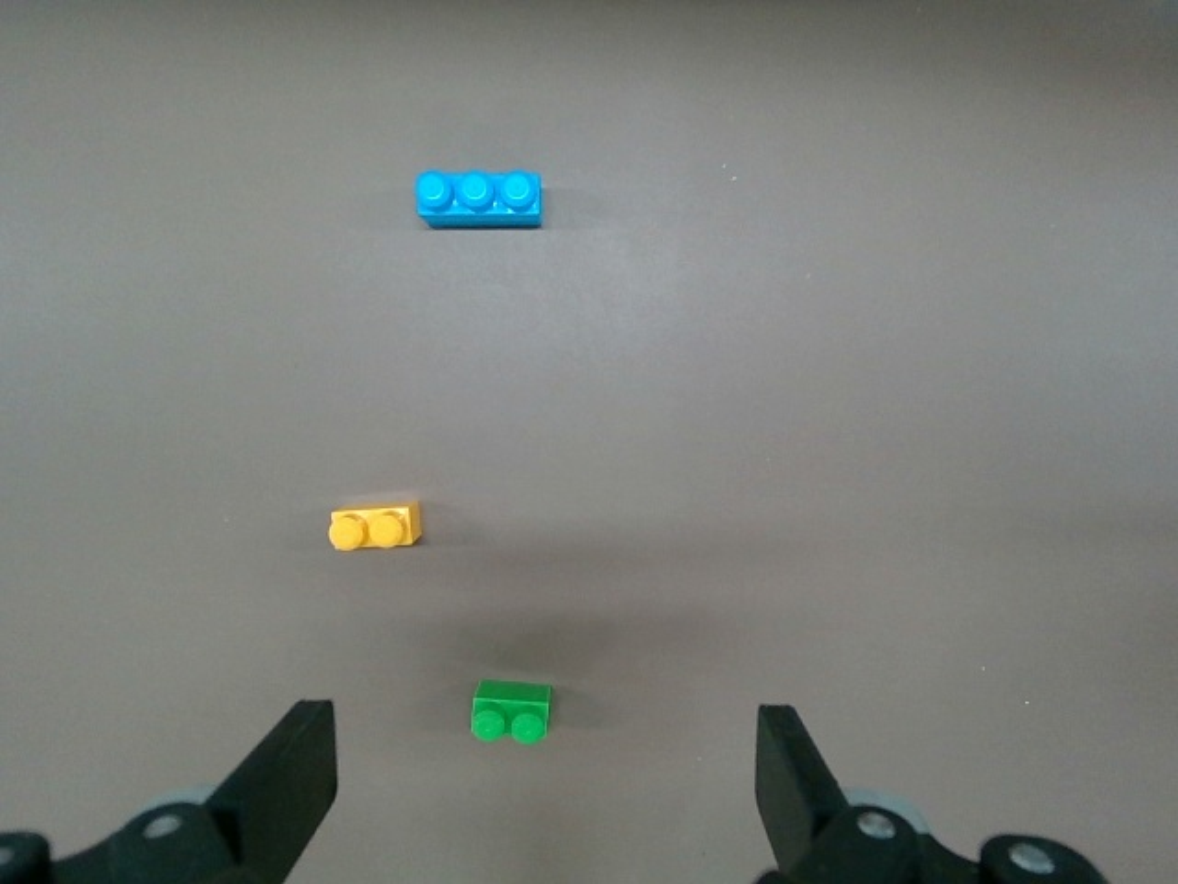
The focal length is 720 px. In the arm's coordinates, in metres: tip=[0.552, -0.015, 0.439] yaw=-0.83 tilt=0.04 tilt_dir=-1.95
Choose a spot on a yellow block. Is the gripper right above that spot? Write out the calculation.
Yellow block: at (387, 525)
Spot straight below the gripper: (574, 459)
Offset right in the image ≈ -0.147 m
Offset up in the image ≈ -0.042 m
Image right, in the arm's axes = (cos(yaw), sin(yaw)) = (cos(-0.83), sin(-0.83)) = (0.675, -0.738)
Image up, in the arm's axes = (-sin(yaw), cos(yaw)) = (0.738, 0.675)
Move = offset right × image right + offset up × image up = -0.147 × (0.675, -0.738) + (-0.042) × (0.738, 0.675) = (-0.130, 0.080) m
Goal = tip + move = (0.552, -0.015) + (-0.130, 0.080) = (0.422, 0.065) m
Length of the move = √((-0.130)² + 0.080²) = 0.153 m
Lined up (within 0.02 m)? 0.153 ≥ 0.02, so no
